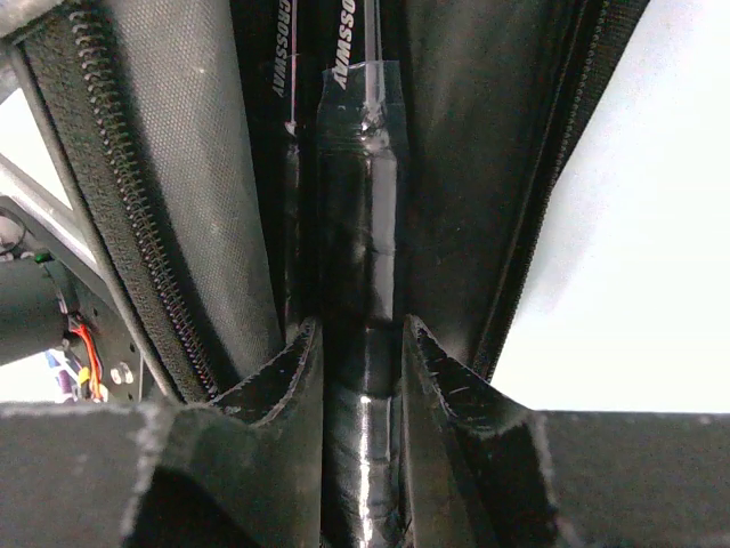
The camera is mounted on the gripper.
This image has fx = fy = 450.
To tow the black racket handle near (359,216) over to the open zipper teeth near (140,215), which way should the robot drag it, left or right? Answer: left
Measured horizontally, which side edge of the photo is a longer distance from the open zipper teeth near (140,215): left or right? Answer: right
